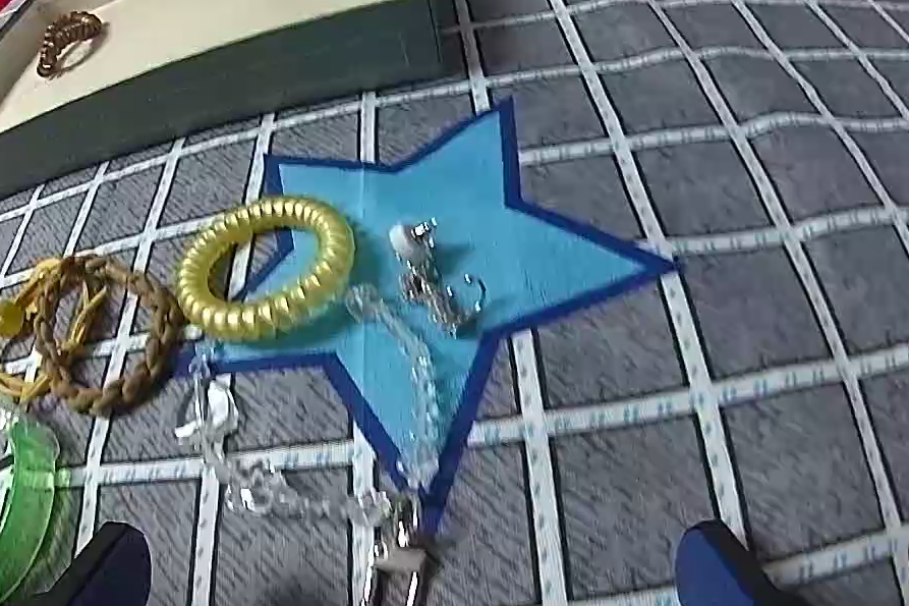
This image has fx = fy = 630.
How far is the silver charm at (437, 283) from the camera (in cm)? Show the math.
Actual size ~ 3.2 cm
Edge pixels: (393, 226), (469, 323)
Size in pixels = sqrt((469 - 393)**2 + (323 - 226)**2) = 123 px
Depth = focal length * actual size / size in pixels = 630 * 3.2 / 123 = 16.4 cm
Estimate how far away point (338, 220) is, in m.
0.17
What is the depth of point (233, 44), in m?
0.20
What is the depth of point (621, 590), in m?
0.12
